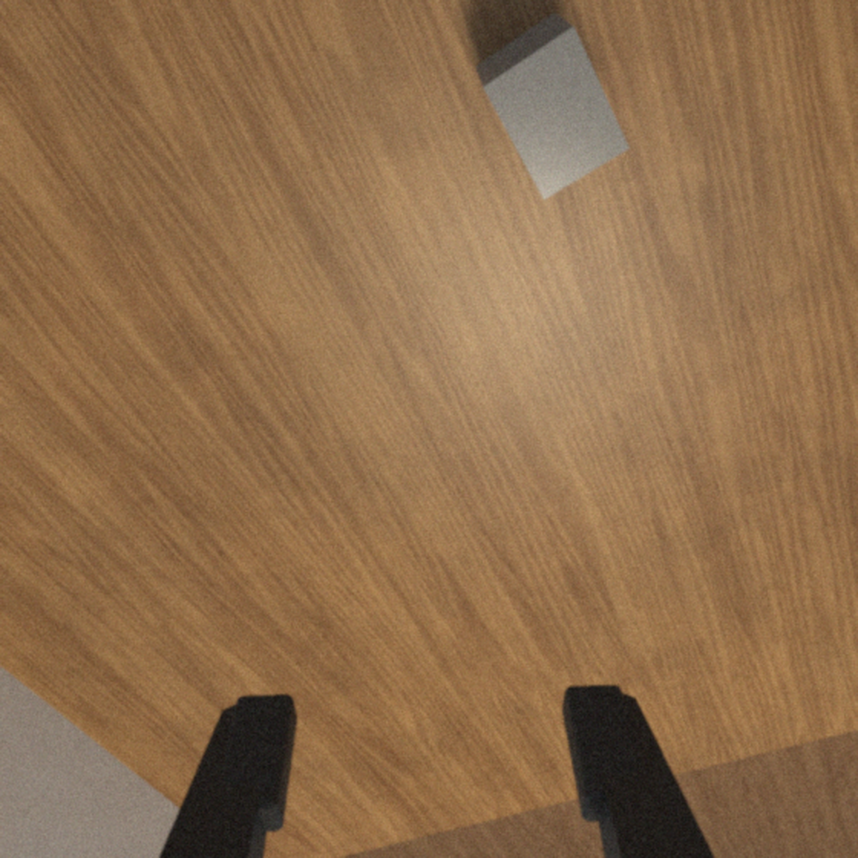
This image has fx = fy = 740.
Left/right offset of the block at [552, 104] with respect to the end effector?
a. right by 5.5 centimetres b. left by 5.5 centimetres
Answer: a
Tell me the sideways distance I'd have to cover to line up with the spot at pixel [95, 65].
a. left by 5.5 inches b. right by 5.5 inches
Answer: a
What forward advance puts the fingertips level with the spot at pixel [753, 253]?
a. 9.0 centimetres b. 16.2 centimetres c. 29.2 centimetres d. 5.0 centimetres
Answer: c
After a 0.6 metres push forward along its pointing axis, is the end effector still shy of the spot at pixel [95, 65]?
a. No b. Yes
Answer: a
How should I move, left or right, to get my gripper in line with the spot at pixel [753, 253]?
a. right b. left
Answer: a
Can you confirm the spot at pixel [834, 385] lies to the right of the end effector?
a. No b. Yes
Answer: b
